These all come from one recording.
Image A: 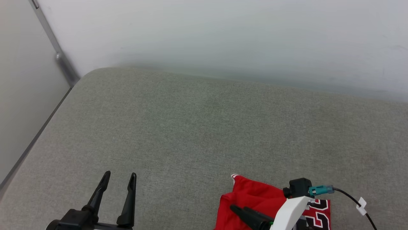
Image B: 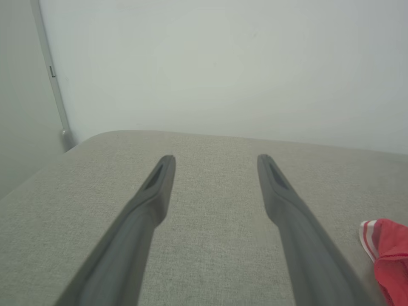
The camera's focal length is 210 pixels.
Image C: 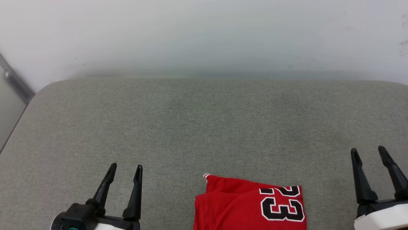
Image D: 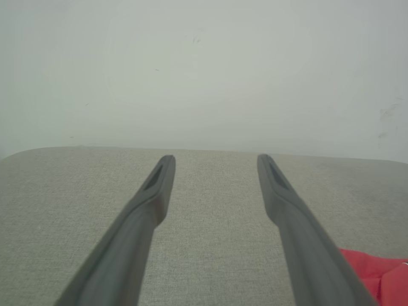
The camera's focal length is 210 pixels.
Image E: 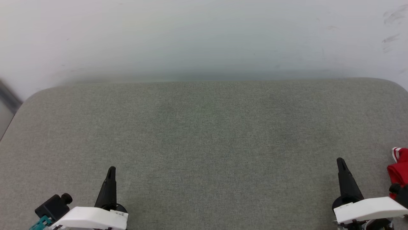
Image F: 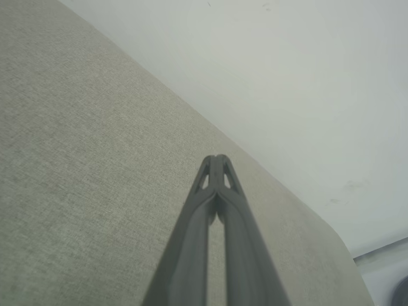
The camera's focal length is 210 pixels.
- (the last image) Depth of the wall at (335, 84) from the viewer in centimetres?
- 56.6 cm
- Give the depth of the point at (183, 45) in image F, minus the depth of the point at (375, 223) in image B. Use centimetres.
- 33.8 cm
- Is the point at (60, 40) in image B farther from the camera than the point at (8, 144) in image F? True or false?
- true
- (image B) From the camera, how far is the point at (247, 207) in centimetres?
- 30.0 cm
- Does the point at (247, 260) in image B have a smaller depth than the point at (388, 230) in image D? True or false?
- true
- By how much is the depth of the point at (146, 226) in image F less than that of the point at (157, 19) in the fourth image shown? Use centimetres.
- 34.7 cm
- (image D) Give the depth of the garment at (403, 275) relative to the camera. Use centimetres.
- 19.7 cm
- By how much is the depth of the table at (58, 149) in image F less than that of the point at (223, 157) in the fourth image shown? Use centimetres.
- 29.5 cm
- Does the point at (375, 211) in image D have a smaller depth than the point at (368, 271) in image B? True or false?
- false
